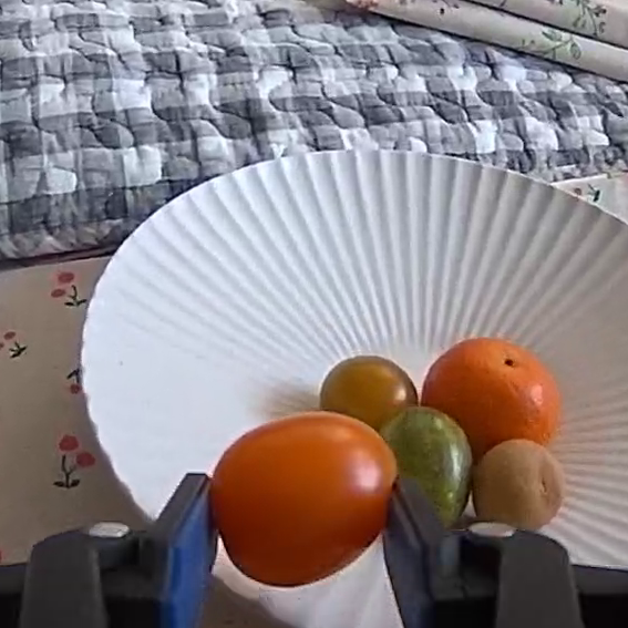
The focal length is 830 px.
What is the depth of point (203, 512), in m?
0.14
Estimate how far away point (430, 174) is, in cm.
31.9
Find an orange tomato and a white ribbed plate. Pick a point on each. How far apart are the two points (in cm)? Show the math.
Orange tomato: at (302, 486), depth ≈ 14.4 cm
White ribbed plate: at (290, 267), depth ≈ 28.9 cm
Gap in the image plane ≈ 4.5 cm
Depth gap = 28.9 - 14.4 = 14.5 cm
Straight-line distance = √(gap in the image plane² + depth gap²) = √(4.5² + 14.5²) = 15.2 cm
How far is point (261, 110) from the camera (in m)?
0.35
